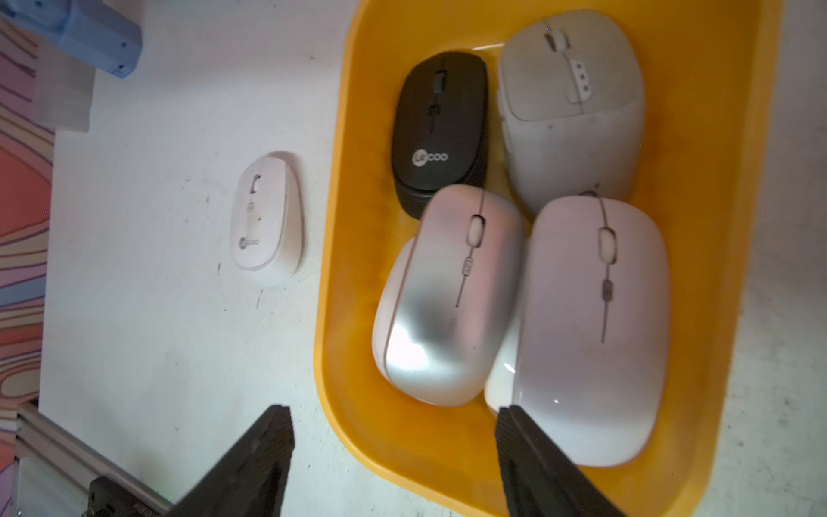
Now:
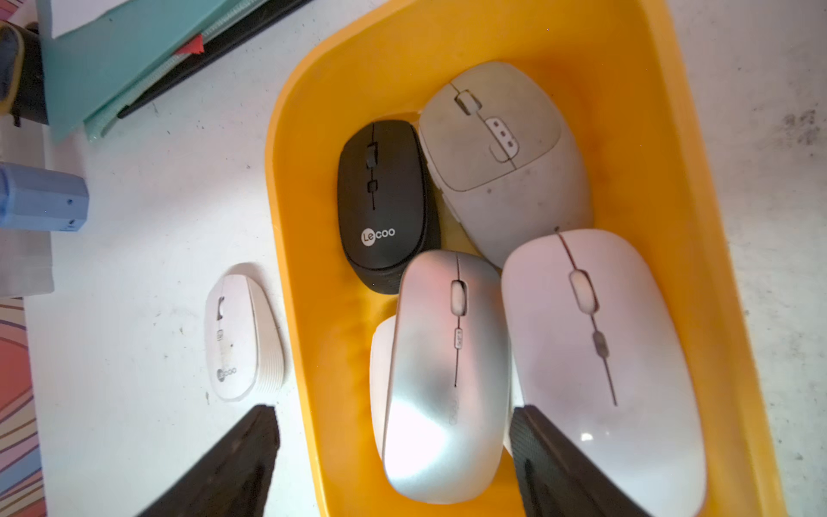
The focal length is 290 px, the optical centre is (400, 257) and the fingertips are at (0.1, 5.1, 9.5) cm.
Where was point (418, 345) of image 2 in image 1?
[430, 263]
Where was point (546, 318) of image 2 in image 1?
[566, 259]
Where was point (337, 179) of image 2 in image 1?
[401, 96]
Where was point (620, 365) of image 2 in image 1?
[617, 313]
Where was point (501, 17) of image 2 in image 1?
out of view
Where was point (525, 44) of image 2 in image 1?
[630, 6]
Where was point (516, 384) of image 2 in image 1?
[519, 315]
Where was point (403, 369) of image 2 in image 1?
[412, 282]
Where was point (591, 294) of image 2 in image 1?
[613, 250]
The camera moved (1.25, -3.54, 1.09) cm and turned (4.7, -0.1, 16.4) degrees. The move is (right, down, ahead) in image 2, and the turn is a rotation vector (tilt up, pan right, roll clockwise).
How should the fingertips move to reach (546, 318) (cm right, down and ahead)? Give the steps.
Match in image 1: (566, 259)
Lens distortion: small
Without the rotation = (566, 259) rotated by (-4.7, 0.1, -16.4) degrees = (563, 235)
Parallax in y = 235 − 318 = -83 px
Pixels from centre = 235 − 257 = -22 px
Depth = (focal length × move down − pixels from centre × move ahead) ÷ parallax = (290 × (-3.54) − (-22) × 1.09) ÷ (-83) = (-1026.6 − (-23.98)) ÷ (-83) = -1002.62 ÷ (-83) = 12.1 cm
Right of the camera ≈ 6.1 cm
Down from the camera ≈ 2.4 cm
Offset = (right, down, depth) − fingertips = (6.1, 2.4, 12.1) − (0.1, 5.1, 9.5) = (6.0, -2.7, 2.6) cm
Is that point where the fingertips would close? no
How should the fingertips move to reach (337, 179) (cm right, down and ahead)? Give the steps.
Match in image 1: (401, 96)
Lens distortion: small, but non-square pixels can throw off triangulation
Depth ≈ 18.9 cm
Right of the camera ≈ -4.1 cm
Down from the camera ≈ -4.8 cm
Offset = (right, down, depth) − fingertips = (-4.1, -4.8, 18.9) − (0.1, 5.1, 9.5) = (-4.2, -9.9, 9.4) cm
Is that point where the fingertips would close? no
